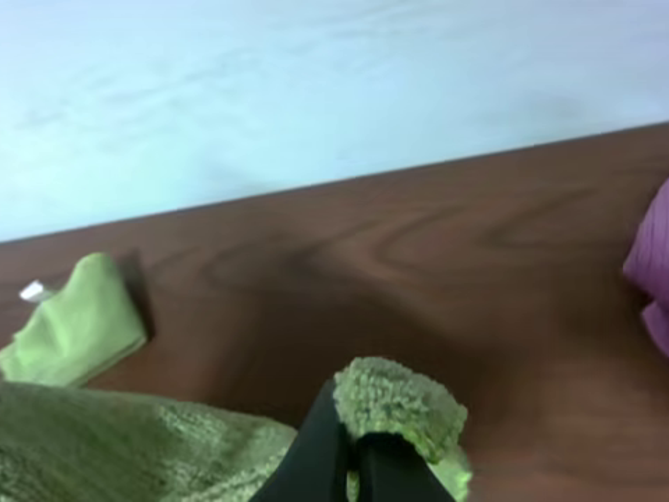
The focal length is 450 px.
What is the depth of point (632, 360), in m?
0.32
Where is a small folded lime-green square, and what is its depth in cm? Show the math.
Position in the image: (74, 324)
Endpoints: (0, 374), (128, 291)
Size in the image = sqrt((128 - 0)**2 + (374 - 291)**2) = 153 px
True size ~ 15.9 cm
Distance from the camera = focal length * true size / size in the image = 450 * 15.9 / 153 = 46.8 cm
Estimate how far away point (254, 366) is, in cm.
41.9
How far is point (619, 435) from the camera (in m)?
0.29
